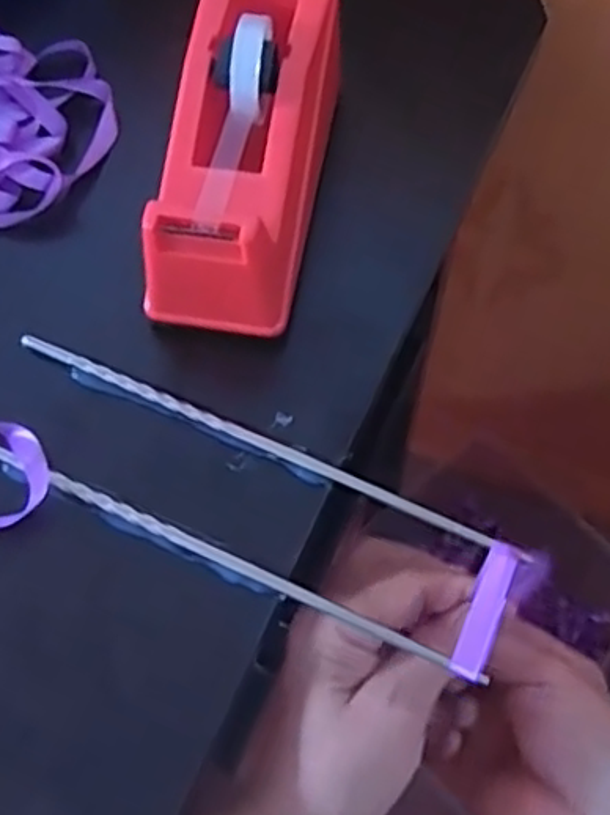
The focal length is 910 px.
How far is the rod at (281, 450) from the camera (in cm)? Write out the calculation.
Opposite edges: (22, 345), (493, 544)
Real span ~ 20.6 cm
Span in the image = sqrt((493 - 22)**2 + (544 - 345)**2) = 511 px
Depth = focal length * real span / span in the image = 910 * 20.6 / 511 = 36.7 cm
